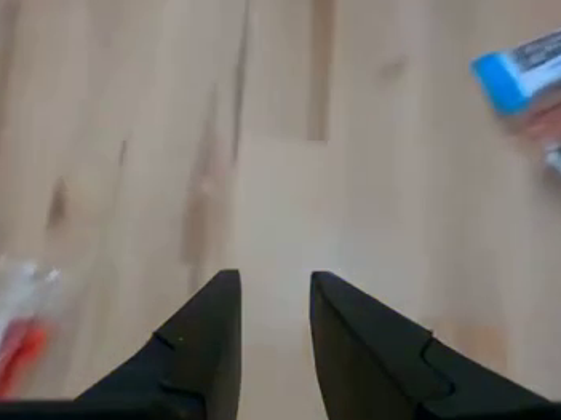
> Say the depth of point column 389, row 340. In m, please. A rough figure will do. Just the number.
0.08
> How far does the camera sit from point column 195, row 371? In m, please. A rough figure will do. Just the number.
0.06
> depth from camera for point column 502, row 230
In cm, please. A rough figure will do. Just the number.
26
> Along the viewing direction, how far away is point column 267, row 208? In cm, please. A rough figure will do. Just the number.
25
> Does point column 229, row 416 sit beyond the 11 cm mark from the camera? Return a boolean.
false
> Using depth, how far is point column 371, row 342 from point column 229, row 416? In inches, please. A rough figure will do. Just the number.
1
